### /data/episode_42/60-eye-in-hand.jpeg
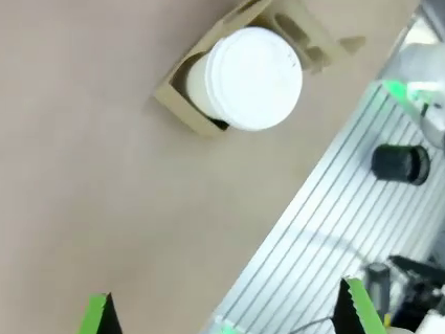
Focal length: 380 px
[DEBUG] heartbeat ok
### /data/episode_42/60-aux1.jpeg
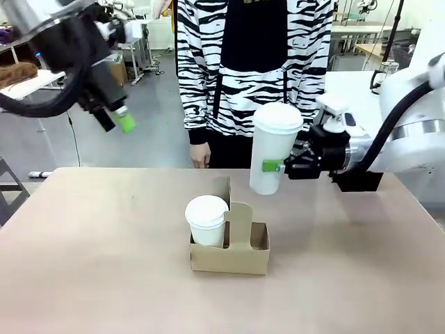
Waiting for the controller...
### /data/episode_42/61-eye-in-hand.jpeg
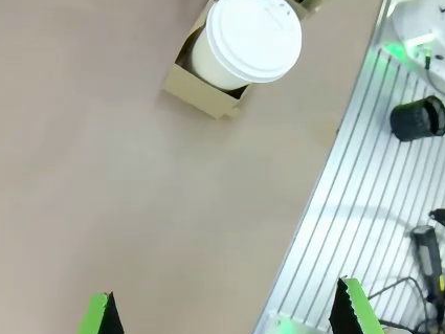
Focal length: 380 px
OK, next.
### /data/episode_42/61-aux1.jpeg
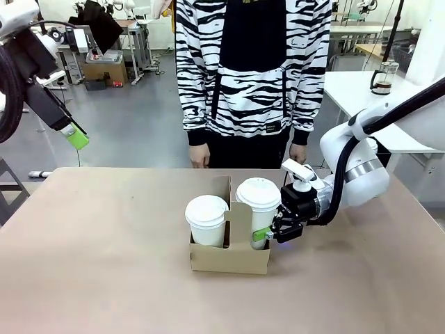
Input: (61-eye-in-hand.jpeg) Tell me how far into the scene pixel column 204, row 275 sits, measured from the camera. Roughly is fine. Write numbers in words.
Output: Forty-seven centimetres.
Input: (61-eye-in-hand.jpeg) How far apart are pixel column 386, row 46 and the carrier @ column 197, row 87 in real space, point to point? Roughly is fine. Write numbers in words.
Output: Fifty-seven centimetres.
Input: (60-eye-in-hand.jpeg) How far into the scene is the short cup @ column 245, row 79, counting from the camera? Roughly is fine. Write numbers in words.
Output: Thirty-two centimetres.
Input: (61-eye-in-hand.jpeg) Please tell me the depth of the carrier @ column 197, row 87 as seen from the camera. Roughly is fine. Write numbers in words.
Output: Forty-two centimetres.
